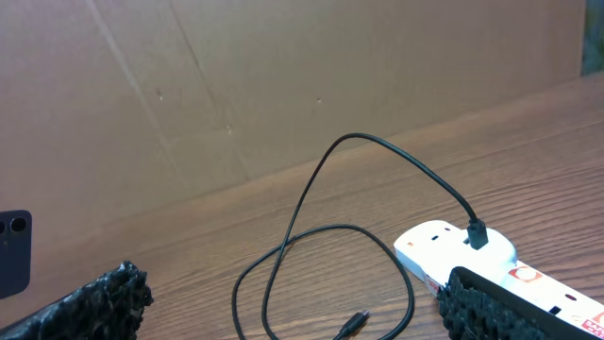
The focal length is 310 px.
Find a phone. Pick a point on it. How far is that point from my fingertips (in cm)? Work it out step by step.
Where the fingertips would meet: at (298, 281), depth ~ 9.5 cm
Phone: at (15, 220), depth ~ 26.5 cm
Ahead = object depth - fingertip depth = 26.5 - 9.5 = 17.0 cm
Right of the fingertips ~ -24.7 cm
Down from the fingertips ~ 1.1 cm
Distance = sqrt(ahead**2 + right**2 + down**2) = sqrt(17.0**2 + (-24.7)**2 + 1.1**2) = 30.0 cm
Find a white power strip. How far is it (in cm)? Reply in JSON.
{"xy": [432, 248], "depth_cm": 28.9}
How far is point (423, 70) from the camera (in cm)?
56.3
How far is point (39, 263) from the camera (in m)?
0.651
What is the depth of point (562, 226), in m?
0.298
